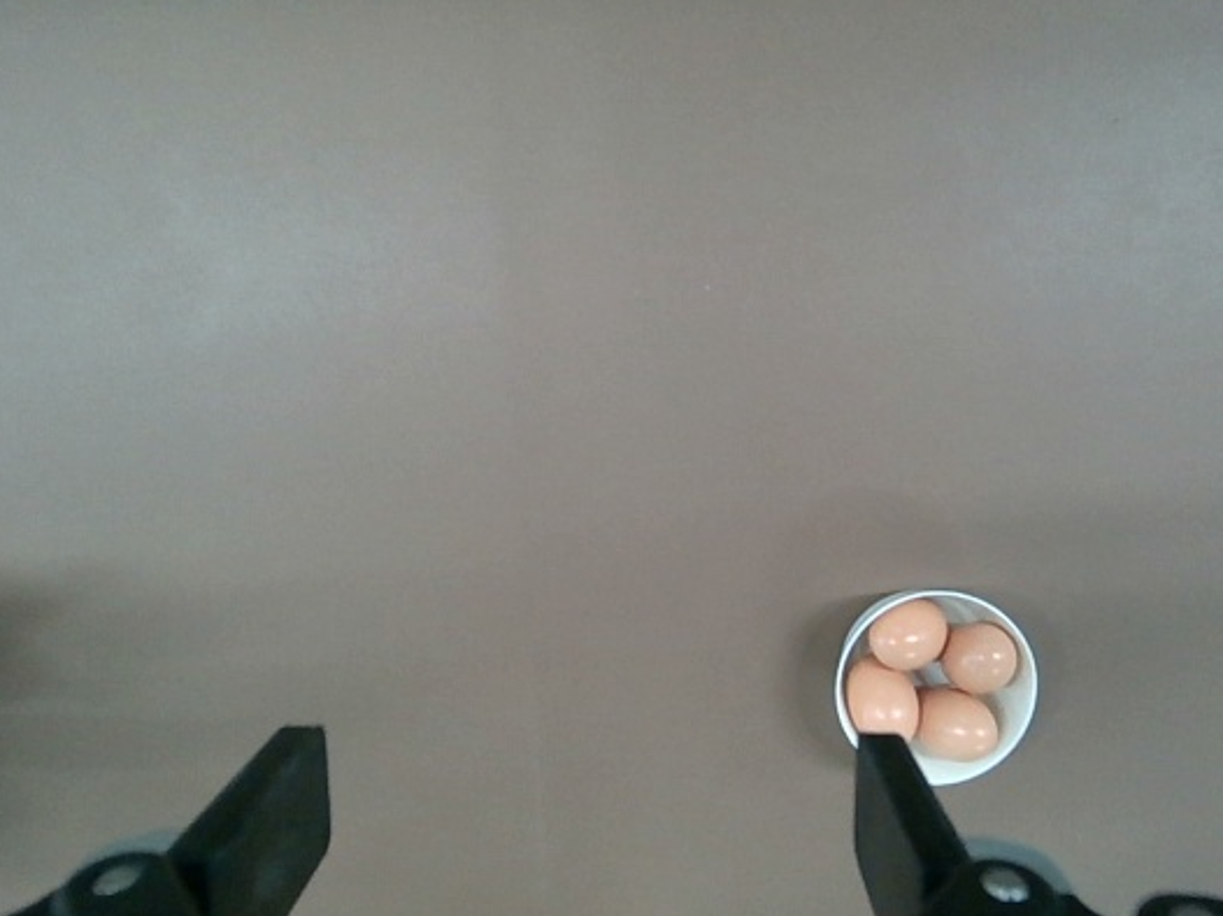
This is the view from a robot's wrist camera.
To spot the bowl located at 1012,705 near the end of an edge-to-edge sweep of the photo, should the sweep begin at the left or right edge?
left
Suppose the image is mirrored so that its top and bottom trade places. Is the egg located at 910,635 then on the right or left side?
right
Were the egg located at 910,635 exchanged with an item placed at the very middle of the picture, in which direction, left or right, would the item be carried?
right
